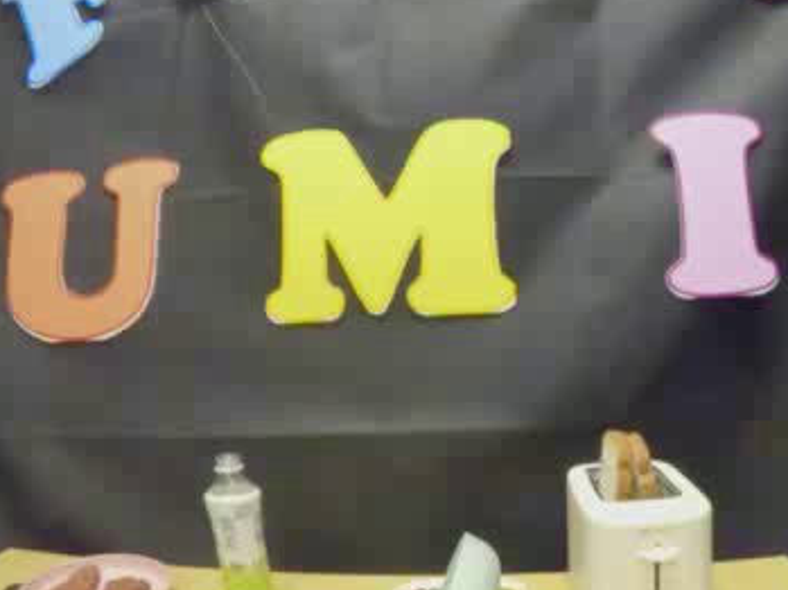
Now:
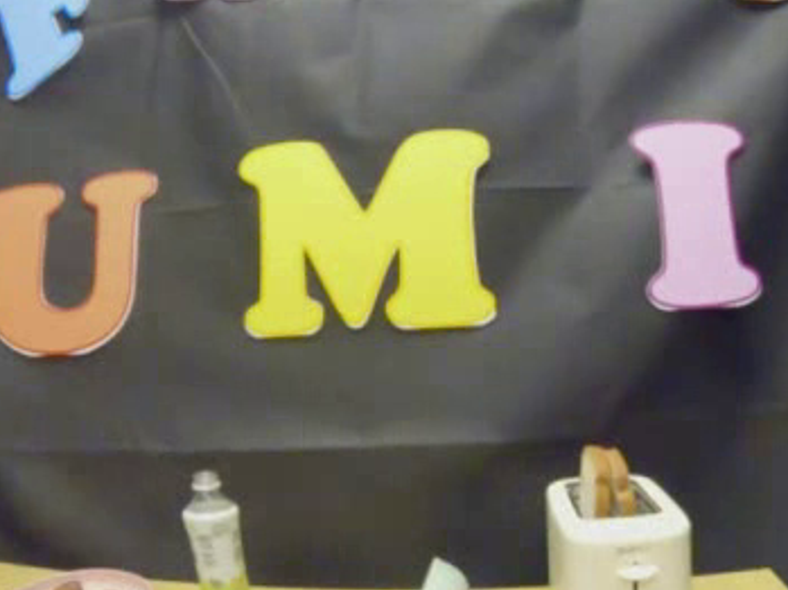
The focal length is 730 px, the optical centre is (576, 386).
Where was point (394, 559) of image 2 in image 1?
[413, 544]
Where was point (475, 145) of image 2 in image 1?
[496, 135]
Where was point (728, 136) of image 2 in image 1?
[745, 128]
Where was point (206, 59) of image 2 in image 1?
[228, 49]
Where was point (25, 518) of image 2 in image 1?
[43, 504]
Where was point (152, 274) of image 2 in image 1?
[173, 260]
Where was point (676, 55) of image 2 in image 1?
[694, 47]
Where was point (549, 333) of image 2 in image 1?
[569, 320]
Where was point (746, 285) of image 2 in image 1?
[764, 275]
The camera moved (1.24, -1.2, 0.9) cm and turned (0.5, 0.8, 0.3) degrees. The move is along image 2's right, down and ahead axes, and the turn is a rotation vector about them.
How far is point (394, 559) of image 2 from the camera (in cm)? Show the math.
In image 1: (413, 544)
Lens distortion: too large to triangulate
Estimated depth: about 97.9 cm
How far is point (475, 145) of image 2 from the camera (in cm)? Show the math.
In image 1: (496, 135)
Lens distortion: too large to triangulate
Estimated depth: about 96.8 cm
